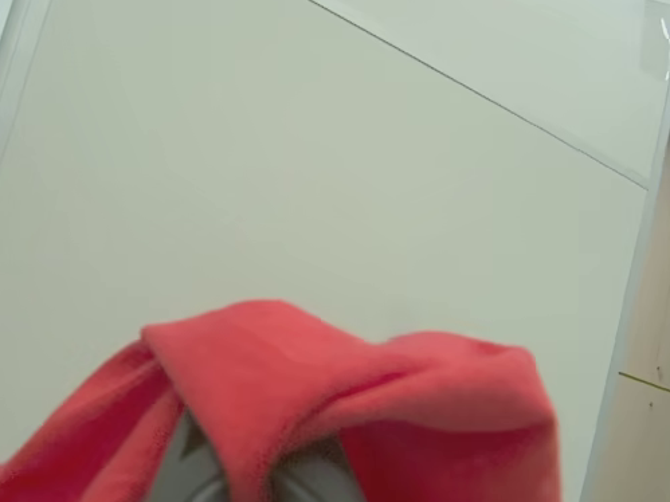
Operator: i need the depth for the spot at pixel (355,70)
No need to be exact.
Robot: 89 cm
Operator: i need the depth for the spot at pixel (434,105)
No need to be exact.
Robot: 96 cm
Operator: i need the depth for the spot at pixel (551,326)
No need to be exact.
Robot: 106 cm
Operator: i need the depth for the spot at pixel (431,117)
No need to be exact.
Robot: 96 cm
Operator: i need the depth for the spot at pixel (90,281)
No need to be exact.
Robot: 69 cm
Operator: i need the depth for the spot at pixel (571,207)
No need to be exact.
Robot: 110 cm
